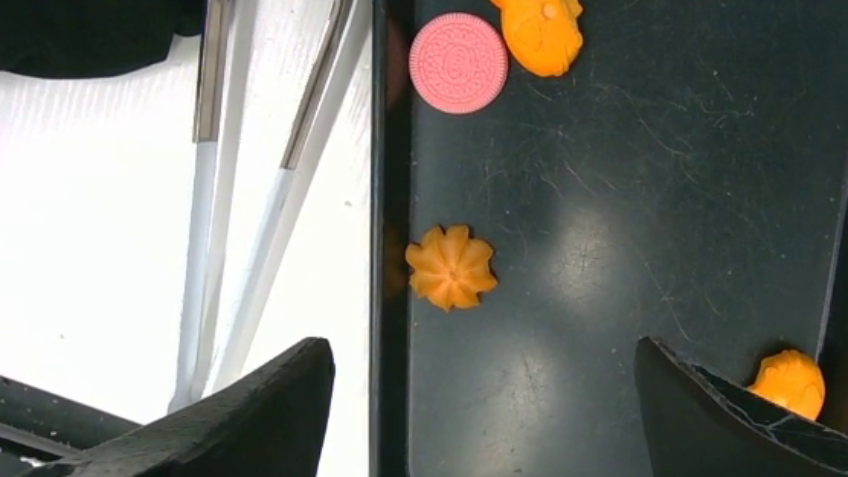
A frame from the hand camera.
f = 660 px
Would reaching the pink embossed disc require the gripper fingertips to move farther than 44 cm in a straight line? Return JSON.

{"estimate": false}

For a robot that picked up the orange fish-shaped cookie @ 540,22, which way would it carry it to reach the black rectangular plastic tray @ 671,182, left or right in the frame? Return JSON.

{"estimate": "right"}

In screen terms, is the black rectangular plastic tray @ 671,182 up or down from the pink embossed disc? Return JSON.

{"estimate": "down"}

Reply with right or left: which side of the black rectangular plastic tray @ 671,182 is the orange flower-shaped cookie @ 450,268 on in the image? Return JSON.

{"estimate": "left"}

